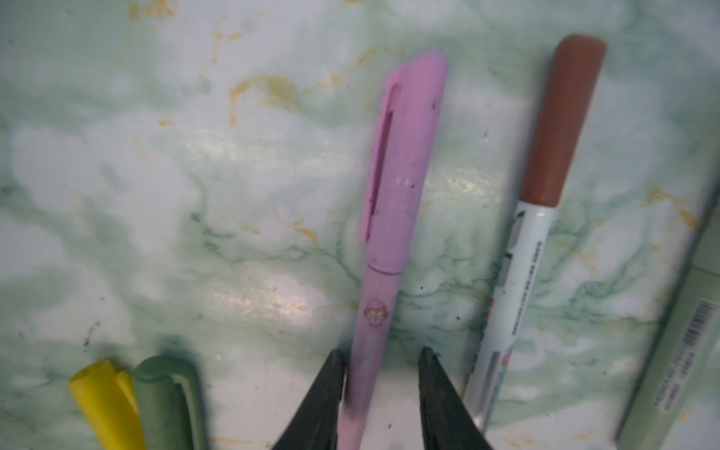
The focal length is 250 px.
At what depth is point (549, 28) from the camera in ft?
0.219

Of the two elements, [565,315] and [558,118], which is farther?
[565,315]

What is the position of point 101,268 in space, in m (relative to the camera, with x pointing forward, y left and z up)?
(0.096, 0.089, -0.014)

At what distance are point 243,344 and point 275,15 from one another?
104 mm

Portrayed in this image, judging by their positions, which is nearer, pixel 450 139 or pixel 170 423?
pixel 450 139

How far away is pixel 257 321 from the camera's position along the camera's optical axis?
0.097 metres

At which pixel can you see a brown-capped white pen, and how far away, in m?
(518, 292), 0.076 m

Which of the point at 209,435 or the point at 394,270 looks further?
the point at 209,435

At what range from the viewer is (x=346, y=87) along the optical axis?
0.246 ft

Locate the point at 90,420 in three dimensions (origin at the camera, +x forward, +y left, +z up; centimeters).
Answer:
(9.9, 9.5, -6.4)

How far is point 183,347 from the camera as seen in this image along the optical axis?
102 millimetres

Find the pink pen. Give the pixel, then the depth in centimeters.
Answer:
[392, 218], 7.2 centimeters

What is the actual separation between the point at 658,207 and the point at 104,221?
0.186m

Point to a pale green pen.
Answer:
(686, 351)

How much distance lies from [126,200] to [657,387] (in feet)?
0.653

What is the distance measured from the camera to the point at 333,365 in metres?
0.083

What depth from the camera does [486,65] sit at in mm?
70

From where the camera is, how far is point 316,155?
0.264 feet

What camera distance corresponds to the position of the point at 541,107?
7.2cm

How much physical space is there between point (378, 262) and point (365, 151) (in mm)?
33
